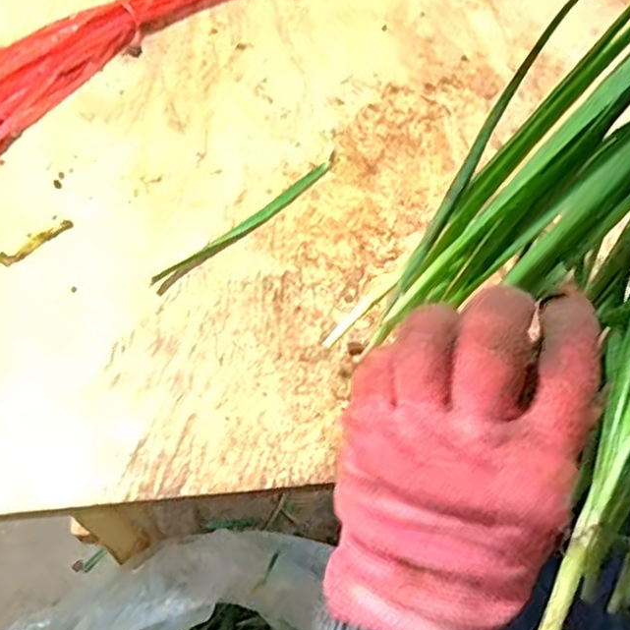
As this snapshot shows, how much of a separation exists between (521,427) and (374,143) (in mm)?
281

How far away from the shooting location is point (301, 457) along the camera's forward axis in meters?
0.318

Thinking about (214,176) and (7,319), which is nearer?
(7,319)

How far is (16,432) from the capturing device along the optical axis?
0.336 meters

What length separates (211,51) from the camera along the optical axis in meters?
0.500

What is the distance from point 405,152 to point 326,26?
14.4 cm

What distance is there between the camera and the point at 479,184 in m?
0.285

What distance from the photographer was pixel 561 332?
0.226 metres

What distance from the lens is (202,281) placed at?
1.256ft

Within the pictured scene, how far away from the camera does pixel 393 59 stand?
0.489m

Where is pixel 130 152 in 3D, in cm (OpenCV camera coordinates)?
(-11.8, -10.2, 44.2)

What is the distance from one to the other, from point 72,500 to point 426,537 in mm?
182

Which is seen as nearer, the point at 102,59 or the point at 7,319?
the point at 7,319

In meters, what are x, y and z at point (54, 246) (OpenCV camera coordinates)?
(-0.153, -0.039, 0.401)

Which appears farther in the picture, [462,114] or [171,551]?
[171,551]

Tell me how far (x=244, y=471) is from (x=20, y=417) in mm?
123

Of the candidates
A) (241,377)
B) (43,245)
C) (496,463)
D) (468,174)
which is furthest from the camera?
(43,245)

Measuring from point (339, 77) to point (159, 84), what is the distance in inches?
4.93

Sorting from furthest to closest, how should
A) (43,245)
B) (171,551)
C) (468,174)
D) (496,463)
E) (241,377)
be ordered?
1. (171,551)
2. (43,245)
3. (241,377)
4. (468,174)
5. (496,463)

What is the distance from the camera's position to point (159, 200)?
1.371 ft

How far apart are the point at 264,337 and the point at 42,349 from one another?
121 millimetres

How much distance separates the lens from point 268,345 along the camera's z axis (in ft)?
1.171

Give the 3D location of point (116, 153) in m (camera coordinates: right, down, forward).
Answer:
(-0.127, -0.102, 0.443)
